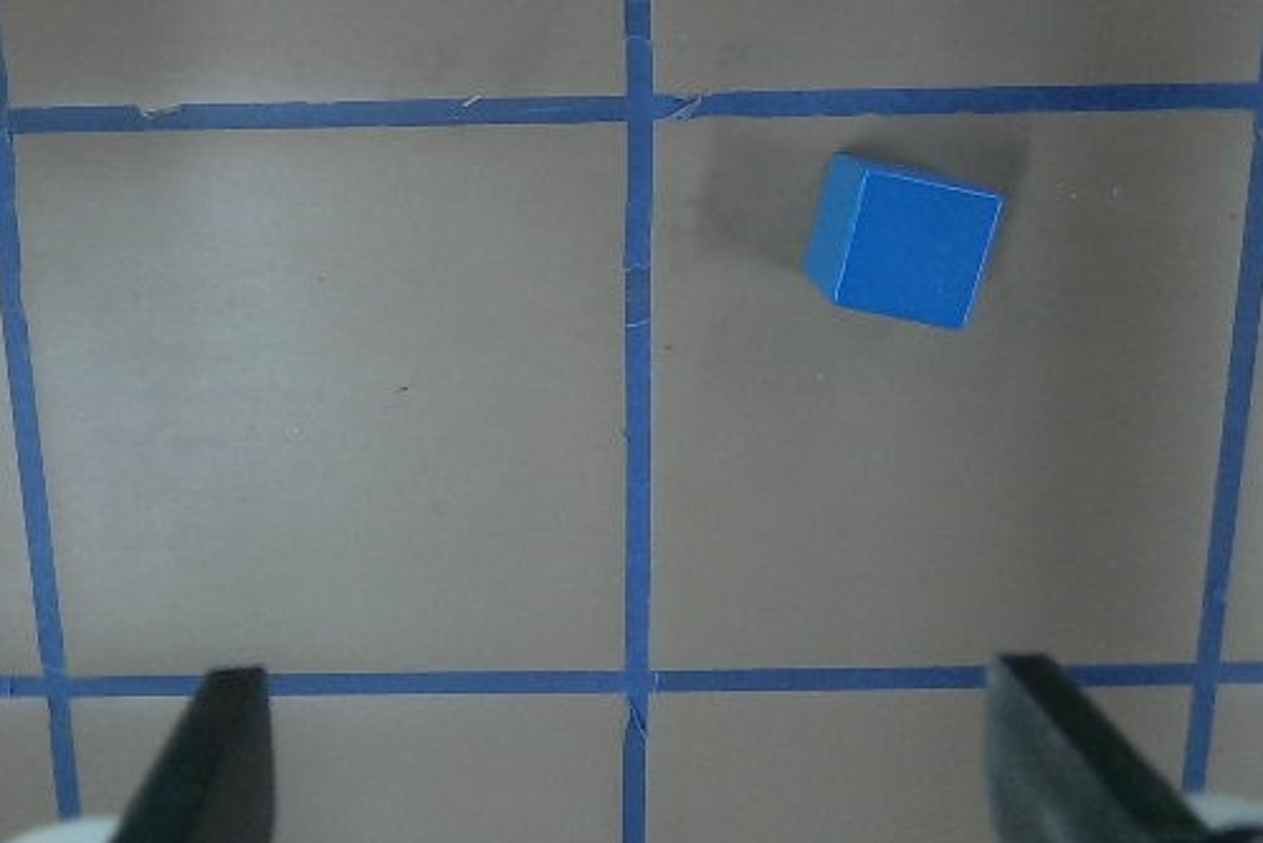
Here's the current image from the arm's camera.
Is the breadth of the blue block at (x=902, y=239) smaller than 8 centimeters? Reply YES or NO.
YES
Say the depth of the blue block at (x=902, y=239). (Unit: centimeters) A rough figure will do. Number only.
40
